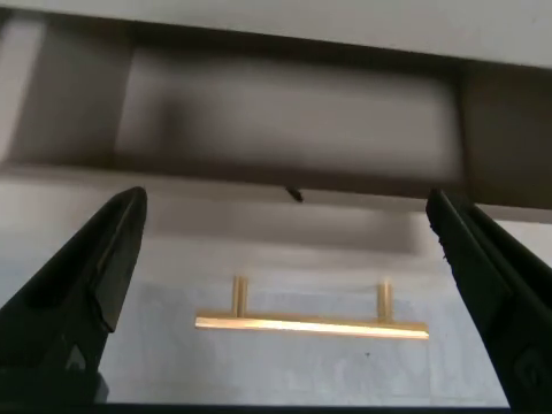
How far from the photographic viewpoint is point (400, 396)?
23.62 inches

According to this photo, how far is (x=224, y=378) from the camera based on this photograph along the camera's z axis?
58.8 cm

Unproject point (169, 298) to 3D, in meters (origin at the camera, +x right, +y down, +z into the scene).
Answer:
(-0.172, 0.148, 0.602)

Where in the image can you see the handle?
(312, 326)

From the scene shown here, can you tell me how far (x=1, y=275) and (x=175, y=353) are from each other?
31.4cm

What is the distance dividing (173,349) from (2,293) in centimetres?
29.0

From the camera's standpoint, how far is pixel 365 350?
61.7cm

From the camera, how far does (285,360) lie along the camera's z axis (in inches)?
23.71

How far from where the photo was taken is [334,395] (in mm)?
598

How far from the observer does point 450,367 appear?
0.623 m

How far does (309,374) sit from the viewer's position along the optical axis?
0.601m

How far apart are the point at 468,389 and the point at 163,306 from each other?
1.678ft

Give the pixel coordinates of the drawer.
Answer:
(297, 265)

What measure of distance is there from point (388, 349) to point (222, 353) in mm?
268

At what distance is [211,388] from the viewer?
58.4 cm

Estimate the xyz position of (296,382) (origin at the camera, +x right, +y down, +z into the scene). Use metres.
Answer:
(0.031, 0.278, 0.596)
